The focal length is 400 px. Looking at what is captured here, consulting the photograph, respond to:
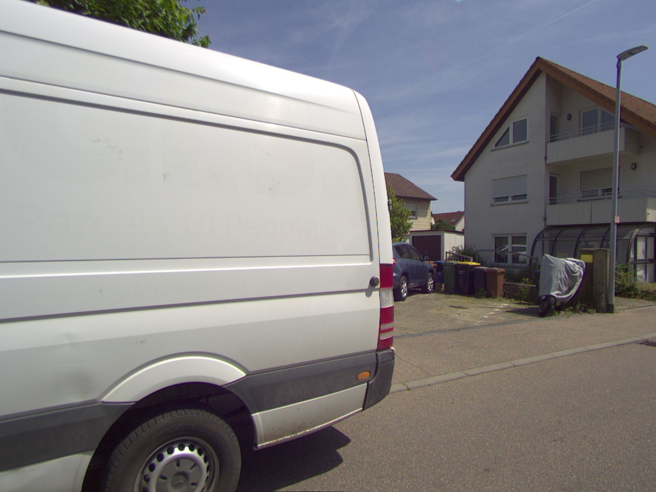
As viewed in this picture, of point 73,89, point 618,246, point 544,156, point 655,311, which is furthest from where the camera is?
point 544,156

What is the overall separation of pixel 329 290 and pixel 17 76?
1.89m

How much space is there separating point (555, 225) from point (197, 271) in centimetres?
2086

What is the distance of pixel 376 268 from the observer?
2803mm

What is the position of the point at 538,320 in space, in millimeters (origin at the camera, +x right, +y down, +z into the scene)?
(4369, 1487, 8591)

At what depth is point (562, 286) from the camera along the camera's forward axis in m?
10.3

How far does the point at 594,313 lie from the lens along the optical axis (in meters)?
9.78

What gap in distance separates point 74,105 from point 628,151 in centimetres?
2094

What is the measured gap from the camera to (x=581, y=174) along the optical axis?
18.9m

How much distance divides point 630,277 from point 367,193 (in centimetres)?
1614

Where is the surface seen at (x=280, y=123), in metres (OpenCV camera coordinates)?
(-0.29, -0.71, 2.42)

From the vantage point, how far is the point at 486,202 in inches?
842

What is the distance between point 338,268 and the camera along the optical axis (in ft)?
8.46

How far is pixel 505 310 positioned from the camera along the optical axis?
9.79 metres

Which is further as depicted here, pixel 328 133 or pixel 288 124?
pixel 328 133

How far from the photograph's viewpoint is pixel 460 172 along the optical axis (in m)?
22.7

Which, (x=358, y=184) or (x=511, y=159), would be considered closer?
(x=358, y=184)

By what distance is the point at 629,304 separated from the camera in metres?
11.8

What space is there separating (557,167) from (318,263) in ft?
67.9

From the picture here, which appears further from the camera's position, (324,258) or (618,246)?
(618,246)

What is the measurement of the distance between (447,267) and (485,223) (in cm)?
833

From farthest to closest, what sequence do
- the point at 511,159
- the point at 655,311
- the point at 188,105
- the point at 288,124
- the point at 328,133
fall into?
1. the point at 511,159
2. the point at 655,311
3. the point at 328,133
4. the point at 288,124
5. the point at 188,105

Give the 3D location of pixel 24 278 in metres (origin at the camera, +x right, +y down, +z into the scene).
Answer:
(-1.29, 0.13, 1.66)
